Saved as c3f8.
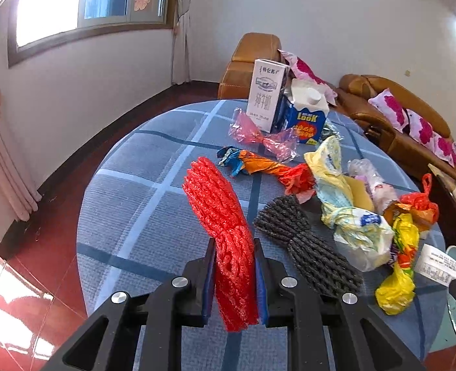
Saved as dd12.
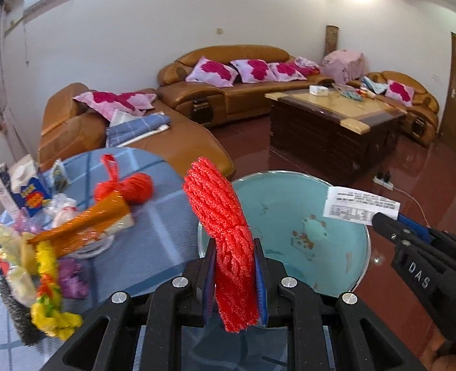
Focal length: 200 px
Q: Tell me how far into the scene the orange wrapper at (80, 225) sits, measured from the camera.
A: Roughly 187 mm.
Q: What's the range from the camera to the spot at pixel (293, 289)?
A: Roughly 67 mm.
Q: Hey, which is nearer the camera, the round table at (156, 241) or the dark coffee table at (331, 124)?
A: The round table.
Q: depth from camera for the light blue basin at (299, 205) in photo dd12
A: Roughly 337 mm.
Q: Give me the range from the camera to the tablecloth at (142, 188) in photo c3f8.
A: Roughly 217 mm.
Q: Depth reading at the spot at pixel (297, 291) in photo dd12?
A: Roughly 65 mm.
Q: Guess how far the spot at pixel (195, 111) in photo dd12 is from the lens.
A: Roughly 1725 mm.
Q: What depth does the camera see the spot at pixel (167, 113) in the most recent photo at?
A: Roughly 1333 mm.
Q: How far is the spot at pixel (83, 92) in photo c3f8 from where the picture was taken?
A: Roughly 1023 mm.
